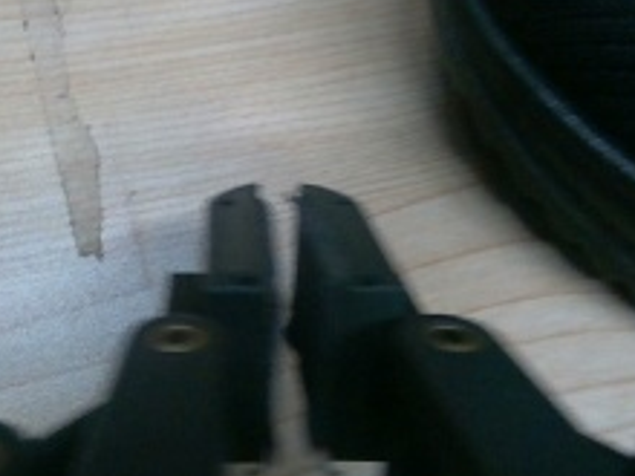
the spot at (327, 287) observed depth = 7.9 cm
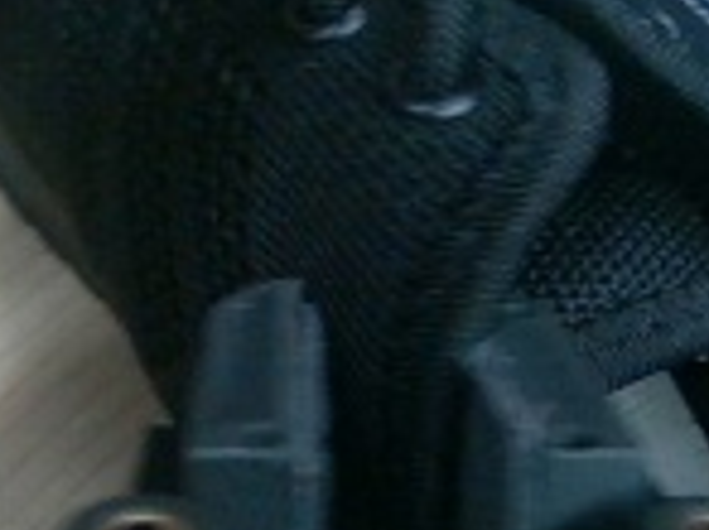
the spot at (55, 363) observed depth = 18.1 cm
